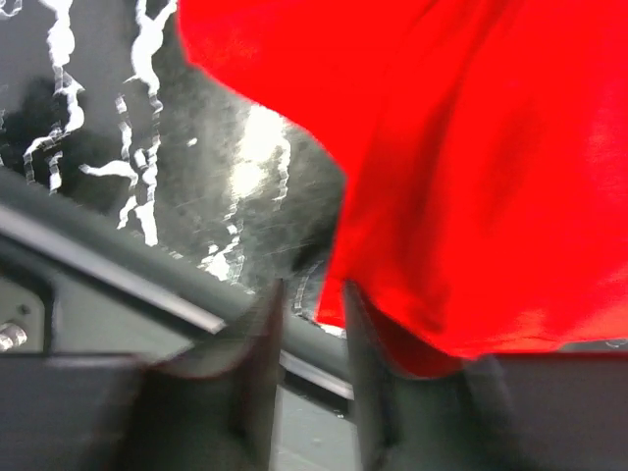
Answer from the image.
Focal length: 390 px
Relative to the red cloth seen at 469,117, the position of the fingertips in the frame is lower.
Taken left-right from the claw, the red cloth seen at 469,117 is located 43 millimeters right.
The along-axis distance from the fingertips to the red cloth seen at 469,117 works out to 12 millimeters.
